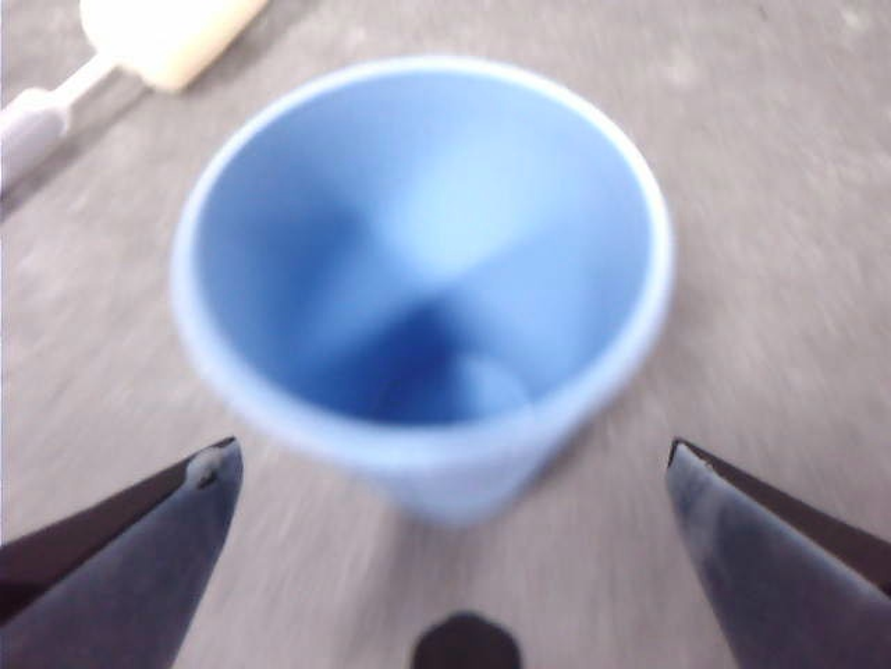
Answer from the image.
Relative to the fingertips, the closer of the handle seen at (35,117) and the cup is the cup.
